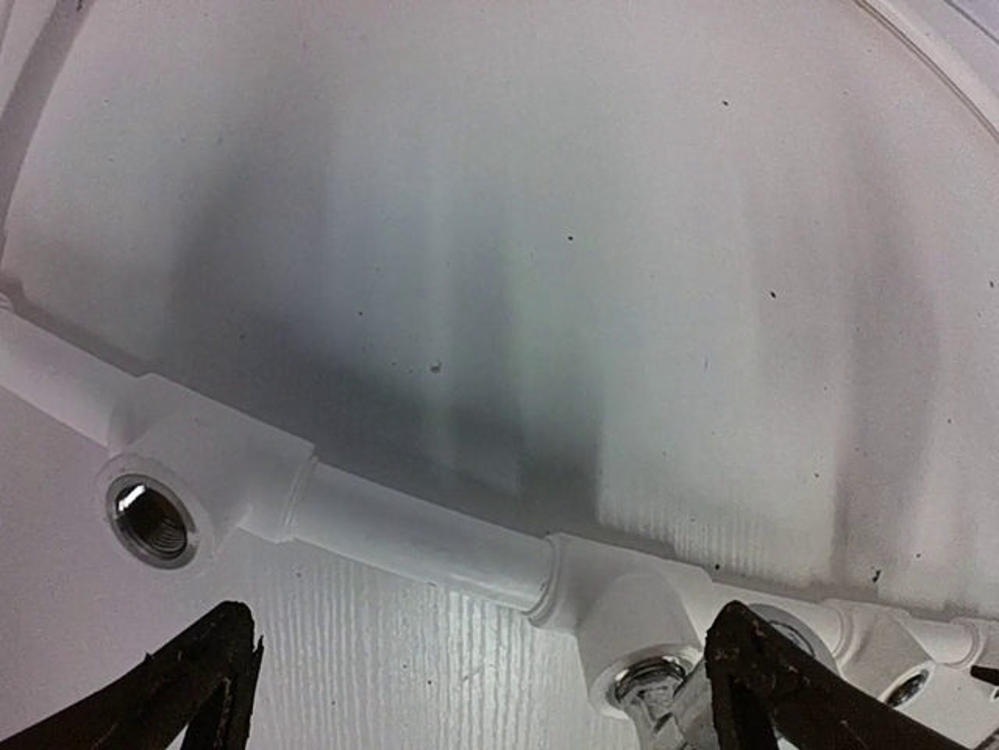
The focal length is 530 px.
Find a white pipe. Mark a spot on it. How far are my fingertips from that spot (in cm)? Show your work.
Where the fingertips would meet: pixel (488, 634), depth ≈ 9.4 cm
White pipe: pixel (351, 516), depth ≈ 15.3 cm
Forward = object depth - fingertip depth = 15.3 - 9.4 = 5.9 cm
Right of the fingertips ≈ -4.1 cm
Down from the fingertips ≈ -0.6 cm
Distance = √(forward² + right² + down²) = √(5.9² + (-4.1)² + (-0.6)²) = 7.2 cm
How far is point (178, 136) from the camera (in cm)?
17.6
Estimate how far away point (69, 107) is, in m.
0.167
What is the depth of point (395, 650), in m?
0.175
